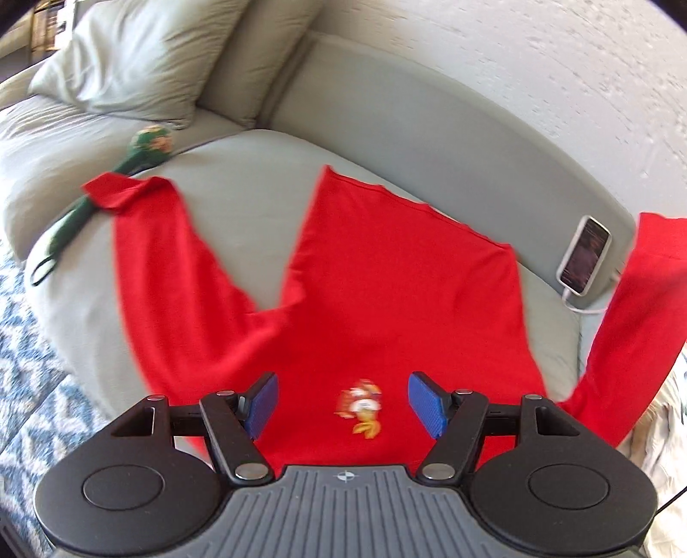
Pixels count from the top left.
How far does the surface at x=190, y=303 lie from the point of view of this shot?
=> Around 27.6 centimetres.
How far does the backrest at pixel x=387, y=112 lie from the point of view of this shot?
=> Around 59.4 centimetres.
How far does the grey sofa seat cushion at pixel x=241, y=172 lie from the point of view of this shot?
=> Around 47.8 centimetres.
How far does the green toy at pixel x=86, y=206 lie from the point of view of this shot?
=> Around 30.0 centimetres.
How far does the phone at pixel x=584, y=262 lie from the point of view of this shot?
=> Around 53.9 centimetres.
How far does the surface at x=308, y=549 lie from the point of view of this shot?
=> Around 3.8 centimetres.
